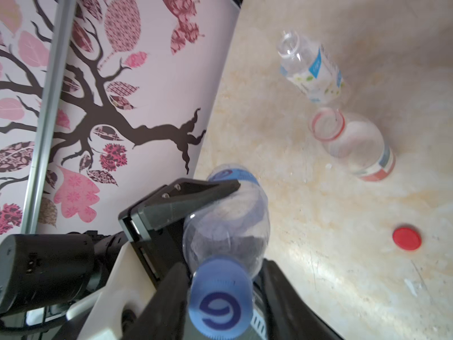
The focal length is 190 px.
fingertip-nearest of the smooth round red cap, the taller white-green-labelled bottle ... the taller white-green-labelled bottle
